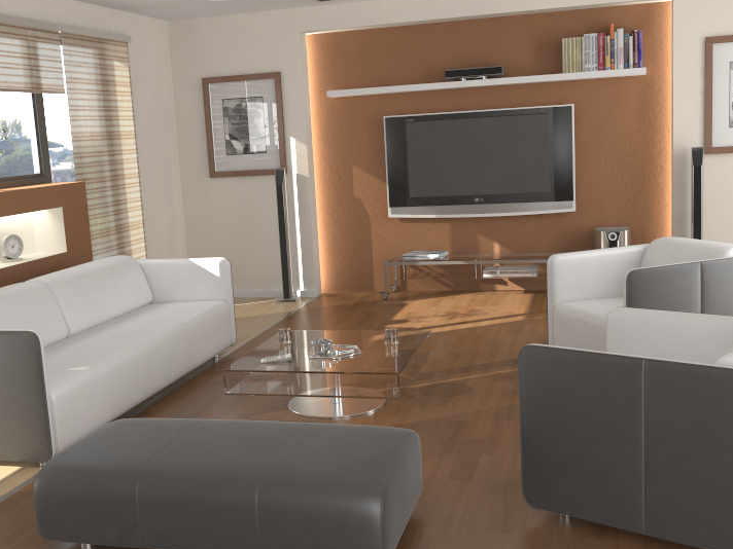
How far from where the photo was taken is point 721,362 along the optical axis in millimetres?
2901

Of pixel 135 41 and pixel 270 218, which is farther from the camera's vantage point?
pixel 270 218

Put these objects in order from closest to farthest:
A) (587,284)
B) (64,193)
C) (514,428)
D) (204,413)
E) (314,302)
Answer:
1. (514,428)
2. (204,413)
3. (587,284)
4. (64,193)
5. (314,302)

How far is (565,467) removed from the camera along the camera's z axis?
3.23m

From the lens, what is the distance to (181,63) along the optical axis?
8112 mm

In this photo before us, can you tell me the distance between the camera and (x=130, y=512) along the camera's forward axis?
3079 mm

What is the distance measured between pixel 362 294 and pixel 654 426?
207 inches

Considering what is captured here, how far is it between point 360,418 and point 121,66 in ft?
13.3

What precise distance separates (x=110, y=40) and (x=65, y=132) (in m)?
0.82

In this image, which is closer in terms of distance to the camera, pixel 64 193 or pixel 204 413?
pixel 204 413

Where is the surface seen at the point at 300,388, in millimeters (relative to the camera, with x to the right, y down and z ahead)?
(-335, 574, 4589)

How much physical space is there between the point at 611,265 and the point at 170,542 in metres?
3.37

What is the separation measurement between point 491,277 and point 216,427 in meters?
4.48

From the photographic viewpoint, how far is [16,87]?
5895 mm

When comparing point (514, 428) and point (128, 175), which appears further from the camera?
point (128, 175)

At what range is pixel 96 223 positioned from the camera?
683 centimetres

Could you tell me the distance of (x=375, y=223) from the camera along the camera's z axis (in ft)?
26.9

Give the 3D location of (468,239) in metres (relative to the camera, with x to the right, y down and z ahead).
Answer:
(0.89, -0.31, 8.01)

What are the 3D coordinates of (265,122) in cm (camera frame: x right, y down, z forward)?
(-89, -134, 801)

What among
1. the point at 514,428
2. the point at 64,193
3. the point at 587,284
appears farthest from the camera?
the point at 64,193

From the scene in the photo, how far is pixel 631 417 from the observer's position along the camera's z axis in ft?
10.00

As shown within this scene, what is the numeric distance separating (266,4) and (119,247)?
7.60 ft

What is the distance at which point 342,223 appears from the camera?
826 centimetres
